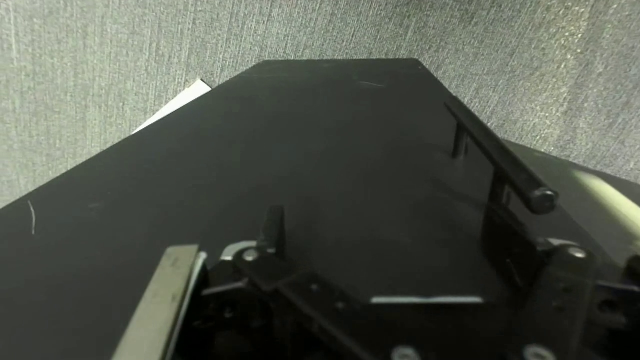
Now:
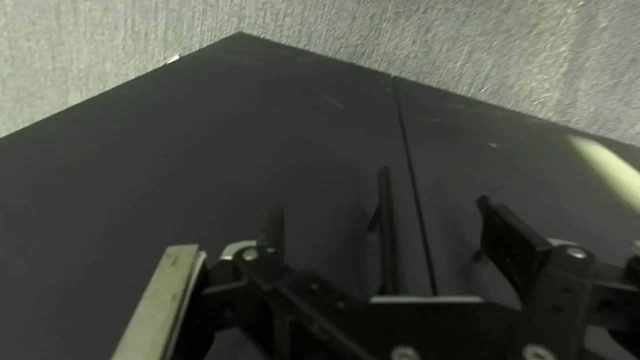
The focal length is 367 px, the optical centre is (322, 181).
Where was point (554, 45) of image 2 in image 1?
[555, 86]
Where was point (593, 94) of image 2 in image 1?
[590, 132]
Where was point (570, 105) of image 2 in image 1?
[570, 141]
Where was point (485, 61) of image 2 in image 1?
[491, 97]
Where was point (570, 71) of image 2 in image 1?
[569, 110]
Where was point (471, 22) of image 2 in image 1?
[479, 61]
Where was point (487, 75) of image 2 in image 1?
[493, 110]
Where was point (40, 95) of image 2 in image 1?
[57, 110]
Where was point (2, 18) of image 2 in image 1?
[28, 36]
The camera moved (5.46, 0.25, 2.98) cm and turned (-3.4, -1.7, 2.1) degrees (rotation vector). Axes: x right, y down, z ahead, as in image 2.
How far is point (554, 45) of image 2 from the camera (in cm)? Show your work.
Match in image 1: (555, 86)
Lens distortion: small
Without the rotation = (555, 86) rotated by (3.4, 1.7, -2.1) degrees = (571, 51)
Parallax in x = 571 - 554 = 17 px
Pixels from centre = 571 - 322 = 249 px
Depth = (focal length * move right - pixels from centre * move ahead) / parallax = (367 * 5.46 - 249 * 2.98) / 17 = (2003.82 - 742.02) / 17 = 1261.8 / 17 = 74.2 cm
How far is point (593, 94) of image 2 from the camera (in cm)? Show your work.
Match in image 1: (590, 132)
Lens distortion: small
Without the rotation = (590, 132) rotated by (3.4, 1.7, -2.1) degrees = (608, 98)
Parallax in x = 608 - 593 = 15 px
Pixels from centre = 608 - 322 = 286 px
Depth = (focal length * move right - pixels from centre * move ahead) / parallax = (367 * 5.46 - 286 * 2.98) / 15 = (2003.82 - 852.28) / 15 = 1151.54 / 15 = 76.8 cm
